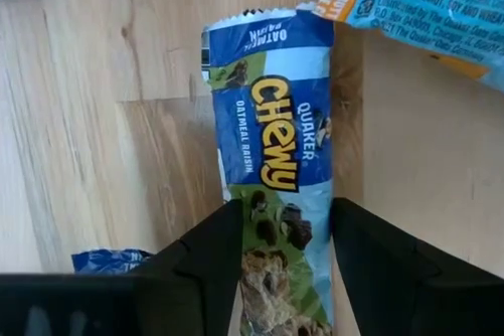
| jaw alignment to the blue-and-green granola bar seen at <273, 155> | 6 mm left; 24 mm up |
